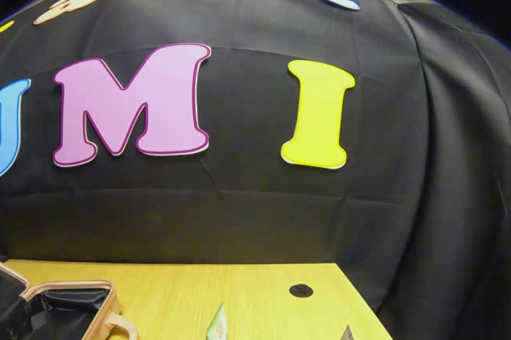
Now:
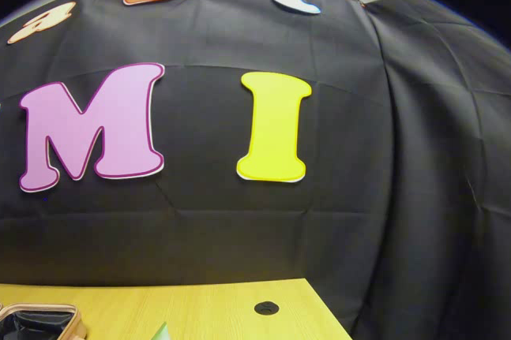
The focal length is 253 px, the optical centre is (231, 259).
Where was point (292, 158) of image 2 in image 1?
[334, 146]
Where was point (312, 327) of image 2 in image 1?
[344, 312]
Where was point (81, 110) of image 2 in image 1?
[123, 86]
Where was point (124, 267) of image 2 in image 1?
[159, 244]
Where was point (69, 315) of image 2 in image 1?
[103, 291]
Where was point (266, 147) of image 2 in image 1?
[311, 133]
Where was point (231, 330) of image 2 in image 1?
[268, 311]
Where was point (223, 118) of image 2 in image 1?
[269, 102]
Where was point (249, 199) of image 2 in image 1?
[291, 182]
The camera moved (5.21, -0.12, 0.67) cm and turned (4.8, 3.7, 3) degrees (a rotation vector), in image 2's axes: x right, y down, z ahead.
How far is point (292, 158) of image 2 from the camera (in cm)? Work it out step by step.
Same point in image 1: (334, 146)
Lens distortion: too large to triangulate
Depth ~ 53.7 cm
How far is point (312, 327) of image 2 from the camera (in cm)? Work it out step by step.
Same point in image 1: (344, 312)
Lens distortion: too large to triangulate
Depth ~ 48.5 cm
